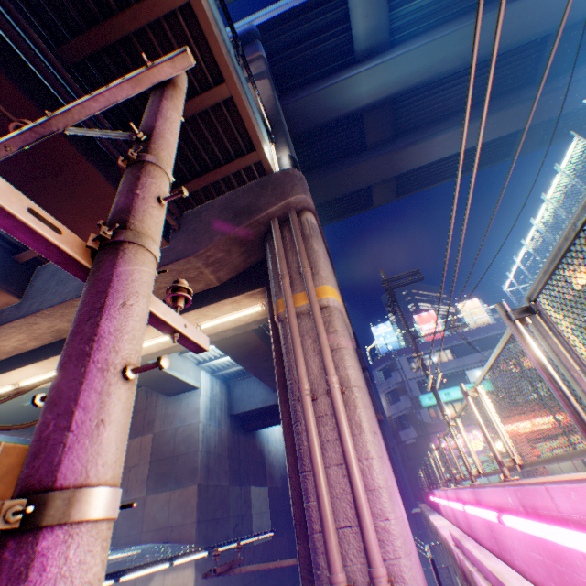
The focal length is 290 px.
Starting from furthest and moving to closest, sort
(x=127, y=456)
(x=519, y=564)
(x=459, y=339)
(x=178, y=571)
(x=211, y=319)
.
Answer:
(x=459, y=339), (x=127, y=456), (x=178, y=571), (x=211, y=319), (x=519, y=564)

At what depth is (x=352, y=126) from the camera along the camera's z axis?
2447cm

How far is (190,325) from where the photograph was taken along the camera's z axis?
1.64 m

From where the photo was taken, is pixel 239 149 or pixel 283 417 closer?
pixel 283 417

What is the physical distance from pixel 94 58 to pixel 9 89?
1979 millimetres

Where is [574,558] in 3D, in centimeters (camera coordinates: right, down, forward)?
(197, 186, 205)

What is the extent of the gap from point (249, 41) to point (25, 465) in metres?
23.7

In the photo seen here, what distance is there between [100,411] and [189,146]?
892cm

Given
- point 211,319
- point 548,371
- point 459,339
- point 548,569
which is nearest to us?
point 548,371

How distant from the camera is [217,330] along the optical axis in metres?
9.93

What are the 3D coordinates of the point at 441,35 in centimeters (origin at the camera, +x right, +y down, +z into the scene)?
(973, -1685, 1916)

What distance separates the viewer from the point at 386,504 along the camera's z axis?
14.3 ft

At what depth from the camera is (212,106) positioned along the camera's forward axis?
7.20m

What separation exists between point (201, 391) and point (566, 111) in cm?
3599

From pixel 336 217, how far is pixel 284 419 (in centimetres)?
2859

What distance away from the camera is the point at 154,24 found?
20.2ft

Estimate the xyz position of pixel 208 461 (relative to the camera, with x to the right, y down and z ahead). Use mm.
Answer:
(-4607, 9189, 15938)

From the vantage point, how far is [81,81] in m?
6.57

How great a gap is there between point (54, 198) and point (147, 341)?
4.81 metres

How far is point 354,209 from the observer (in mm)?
31750

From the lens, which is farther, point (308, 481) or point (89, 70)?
point (89, 70)

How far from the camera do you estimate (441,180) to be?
30297mm

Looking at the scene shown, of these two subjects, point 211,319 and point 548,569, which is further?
point 211,319
